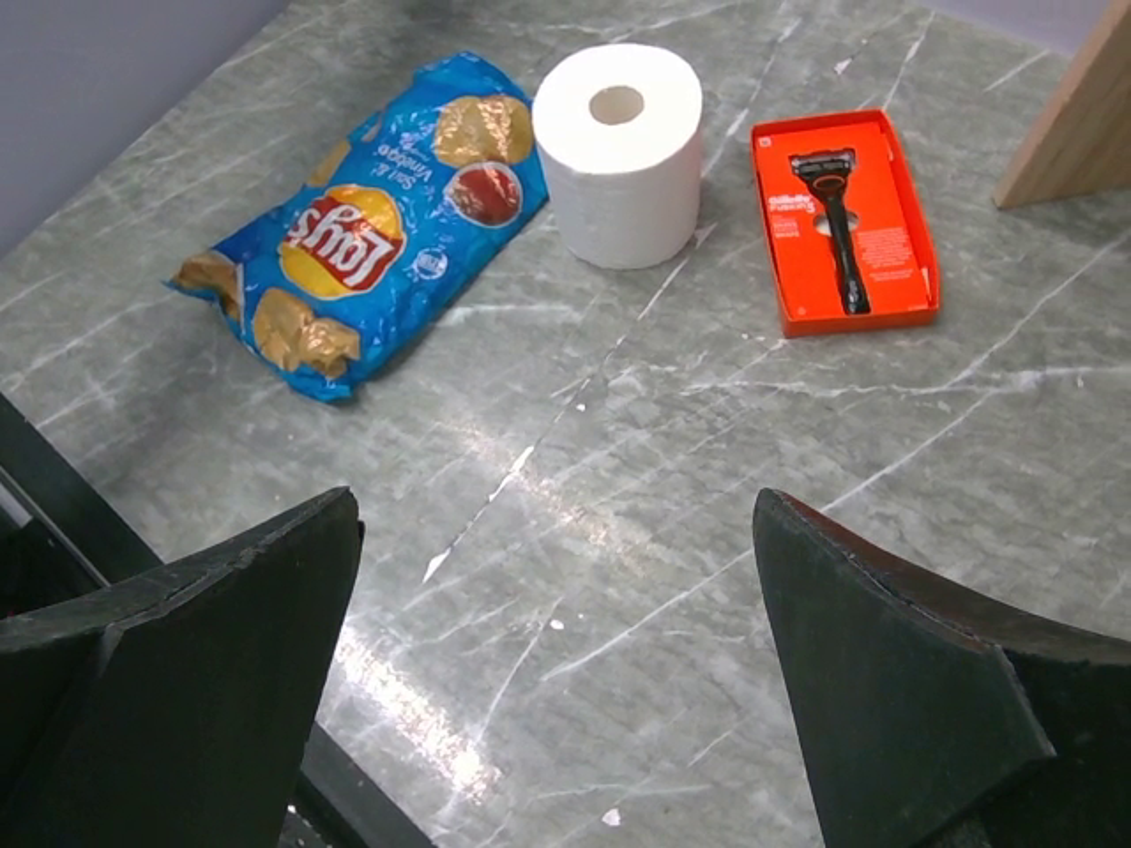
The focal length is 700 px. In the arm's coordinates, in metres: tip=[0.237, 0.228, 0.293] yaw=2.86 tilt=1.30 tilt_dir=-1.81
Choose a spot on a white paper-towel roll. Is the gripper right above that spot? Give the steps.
White paper-towel roll: at (619, 110)
Going straight down, the gripper lands at: (649, 650)
Error right in the picture ≈ -0.002 m
Error up in the picture ≈ 0.322 m
Picture right, in the arm's axes = (cos(yaw), sin(yaw)) = (cos(2.86), sin(2.86)) = (-0.961, 0.278)
Picture up, in the arm's axes = (-sin(yaw), cos(yaw)) = (-0.278, -0.961)
Move = error right × picture right + error up × picture up = -0.002 × (-0.961, 0.278) + 0.322 × (-0.278, -0.961) = (-0.088, -0.310) m
New position = tip + move = (0.237, 0.228) + (-0.088, -0.310) = (0.149, -0.082) m
Length of the move = √((-0.088)² + (-0.310)²) = 0.322 m
Lined up (within 0.02 m)? 0.322 ≥ 0.02, so no
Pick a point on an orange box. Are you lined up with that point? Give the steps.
Orange box: at (893, 248)
Going straight down, the gripper lands at: (649, 650)
Error right in the picture ≈ 0.175 m
Error up in the picture ≈ 0.257 m
Picture right, in the arm's axes = (cos(yaw), sin(yaw)) = (cos(2.86), sin(2.86)) = (-0.961, 0.278)
Picture up, in the arm's axes = (-sin(yaw), cos(yaw)) = (-0.278, -0.961)
Move = error right × picture right + error up × picture up = 0.175 × (-0.961, 0.278) + 0.257 × (-0.278, -0.961) = (-0.240, -0.198) m
New position = tip + move = (0.237, 0.228) + (-0.240, -0.198) = (-0.003, 0.030) m
Length of the move = √((-0.240)² + (-0.198)²) = 0.311 m
Lined up (within 0.02 m)? 0.311 ≥ 0.02, so no
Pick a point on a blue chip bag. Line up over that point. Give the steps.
Blue chip bag: at (336, 278)
Going straight down, the gripper lands at: (649, 650)
Error right in the picture ≈ -0.217 m
Error up in the picture ≈ 0.257 m
Picture right, in the arm's axes = (cos(yaw), sin(yaw)) = (cos(2.86), sin(2.86)) = (-0.961, 0.278)
Picture up, in the arm's axes = (-sin(yaw), cos(yaw)) = (-0.278, -0.961)
Move = error right × picture right + error up × picture up = -0.217 × (-0.961, 0.278) + 0.257 × (-0.278, -0.961) = (0.137, -0.307) m
New position = tip + move = (0.237, 0.228) + (0.137, -0.307) = (0.374, -0.079) m
Length of the move = √(0.137² + (-0.307)²) = 0.336 m
Lined up before the move (within 0.02 m)? 0.336 ≥ 0.02, so no
